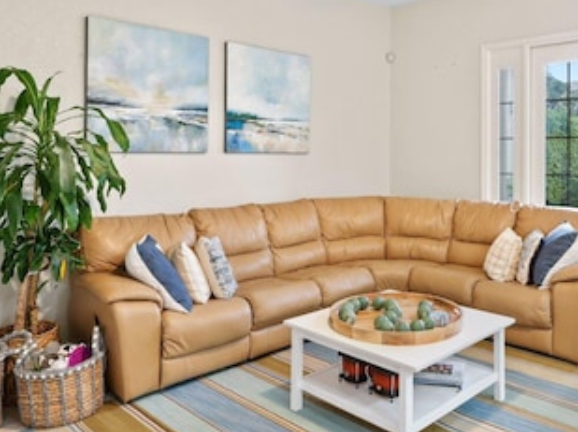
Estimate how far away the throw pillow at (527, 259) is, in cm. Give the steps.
Edges: (536, 229), (519, 283)
Real size ≈ 39.4 cm
Size in pixels = √((536 − 519)² + (283 − 229)²) = 57 px
Focal length ≈ 520 px
Distance from the camera = focal length × real size / size in pixels = 520 × 39.4 / 57 = 359.4 cm
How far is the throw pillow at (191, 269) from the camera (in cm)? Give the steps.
Edges: (177, 244), (207, 302)
Real size ≈ 40.1 cm
Size in pixels = √((207 − 177)² + (302 − 244)²) = 65 px
Distance from the camera = focal length × real size / size in pixels = 520 × 40.1 / 65 = 320.8 cm
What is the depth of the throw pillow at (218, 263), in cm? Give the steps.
Edges: (204, 236), (229, 299)
Real size ≈ 43.5 cm
Size in pixels = √((229 − 204)² + (299 − 236)²) = 68 px
Distance from the camera = focal length × real size / size in pixels = 520 × 43.5 / 68 = 332.6 cm
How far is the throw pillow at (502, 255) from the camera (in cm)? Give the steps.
Edges: (509, 227), (497, 282)
Real size ≈ 40.3 cm
Size in pixels = √((509 − 497)² + (282 − 227)²) = 56 px
Distance from the camera = focal length × real size / size in pixels = 520 × 40.3 / 56 = 374.2 cm
